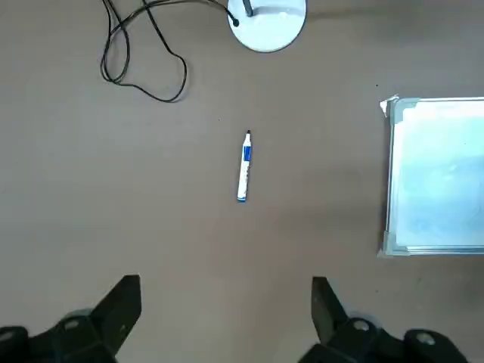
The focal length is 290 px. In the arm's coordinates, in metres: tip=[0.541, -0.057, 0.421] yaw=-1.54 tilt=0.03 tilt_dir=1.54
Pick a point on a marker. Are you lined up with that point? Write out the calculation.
Marker: pixel (247, 145)
Spot straight below the gripper: (248, 184)
Error right in the image ≈ -0.002 m
Error up in the image ≈ 0.076 m
Image right, in the arm's axes = (cos(yaw), sin(yaw)) = (cos(-1.54), sin(-1.54)) = (0.031, -1.000)
Image up, in the arm's axes = (-sin(yaw), cos(yaw)) = (1.000, 0.031)
Move = error right · image right + error up · image up = -0.002 · (0.031, -1.000) + 0.076 · (1.000, 0.031) = (0.076, 0.004) m
New position = tip + move = (0.541, -0.057) + (0.076, 0.004) = (0.617, -0.053) m
Length of the move = √(0.076² + 0.004²) = 0.076 m
Lined up (within 0.02 m)? 0.076 ≥ 0.02, so no
